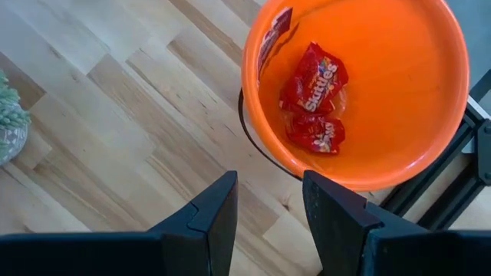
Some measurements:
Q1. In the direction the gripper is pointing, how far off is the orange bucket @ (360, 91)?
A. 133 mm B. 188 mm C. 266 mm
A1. B

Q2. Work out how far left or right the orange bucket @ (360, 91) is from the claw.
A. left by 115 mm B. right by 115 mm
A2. B

